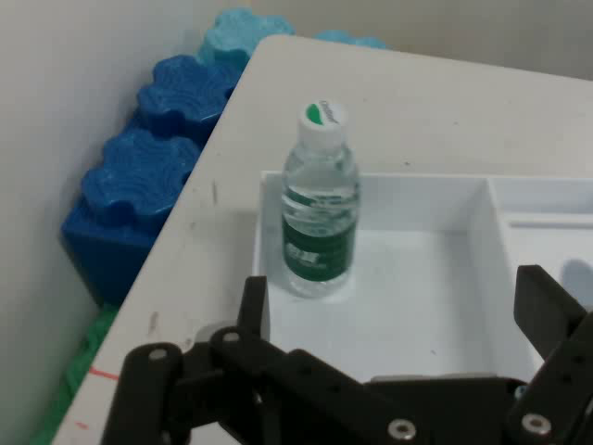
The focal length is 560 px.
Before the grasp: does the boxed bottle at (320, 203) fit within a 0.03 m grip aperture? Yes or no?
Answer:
no
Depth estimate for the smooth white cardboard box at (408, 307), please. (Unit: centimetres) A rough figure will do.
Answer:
Approximately 48 cm.
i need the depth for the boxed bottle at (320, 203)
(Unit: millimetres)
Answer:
395 mm or so.
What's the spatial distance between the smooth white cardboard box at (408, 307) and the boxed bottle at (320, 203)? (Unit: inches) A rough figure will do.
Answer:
Best guess: 6 in.
